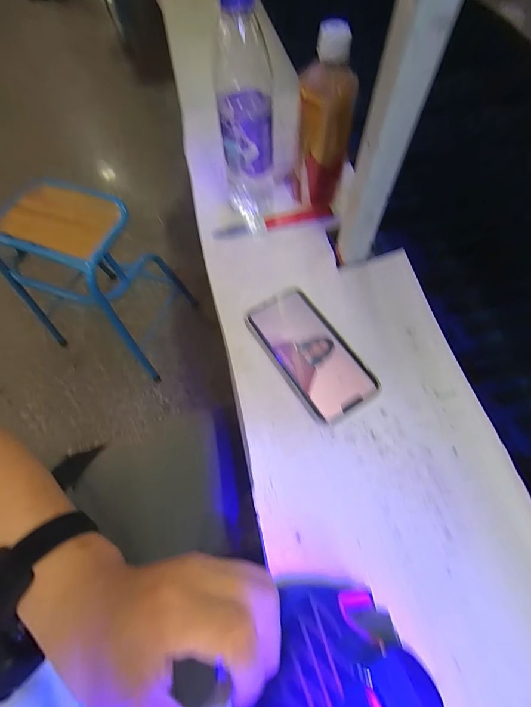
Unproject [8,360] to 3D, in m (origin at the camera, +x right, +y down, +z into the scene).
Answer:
(-0.886, 0.026, 1.147)

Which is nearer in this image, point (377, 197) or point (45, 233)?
point (377, 197)

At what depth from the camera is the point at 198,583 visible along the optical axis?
0.625 feet

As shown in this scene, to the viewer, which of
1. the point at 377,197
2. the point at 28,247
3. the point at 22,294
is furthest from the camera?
the point at 22,294

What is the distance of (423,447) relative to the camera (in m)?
0.338

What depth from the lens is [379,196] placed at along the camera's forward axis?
1.163ft

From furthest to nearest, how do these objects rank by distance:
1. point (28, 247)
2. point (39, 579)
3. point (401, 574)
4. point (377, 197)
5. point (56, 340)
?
point (56, 340) > point (28, 247) > point (377, 197) > point (401, 574) > point (39, 579)

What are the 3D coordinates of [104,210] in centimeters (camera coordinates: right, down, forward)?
(-40.4, -35.9, 83.5)

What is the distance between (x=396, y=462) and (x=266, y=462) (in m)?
0.130

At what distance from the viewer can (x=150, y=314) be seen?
1276mm

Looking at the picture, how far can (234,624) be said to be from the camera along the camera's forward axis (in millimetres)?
170

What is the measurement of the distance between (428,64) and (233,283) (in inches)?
10.51

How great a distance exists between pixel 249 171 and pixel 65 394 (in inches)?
42.51

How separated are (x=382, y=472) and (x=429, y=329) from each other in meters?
0.169

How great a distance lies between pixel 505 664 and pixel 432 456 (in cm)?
17.0

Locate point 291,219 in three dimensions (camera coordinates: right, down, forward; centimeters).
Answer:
(3.7, -19.1, 47.4)

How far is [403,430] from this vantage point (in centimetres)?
34.5

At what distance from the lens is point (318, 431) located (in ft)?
1.119

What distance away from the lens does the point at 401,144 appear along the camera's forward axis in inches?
11.86

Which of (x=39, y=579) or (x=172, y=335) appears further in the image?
(x=172, y=335)

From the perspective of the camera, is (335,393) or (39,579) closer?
(39,579)

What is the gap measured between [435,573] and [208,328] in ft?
3.103

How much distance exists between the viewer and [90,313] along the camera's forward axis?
112.3 cm
